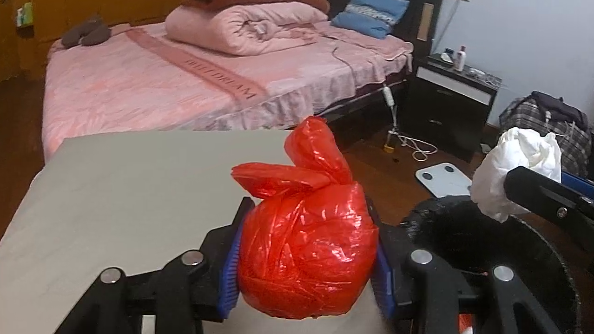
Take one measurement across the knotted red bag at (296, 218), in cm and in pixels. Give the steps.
Real span ≈ 4.1 cm
Edge pixels: (245, 221), (368, 214)
Apparent span = √((368 − 245)² + (221 − 214)²) = 123 px
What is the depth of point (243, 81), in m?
0.973
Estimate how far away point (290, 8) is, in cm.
130.5
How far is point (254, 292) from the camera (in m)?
0.077
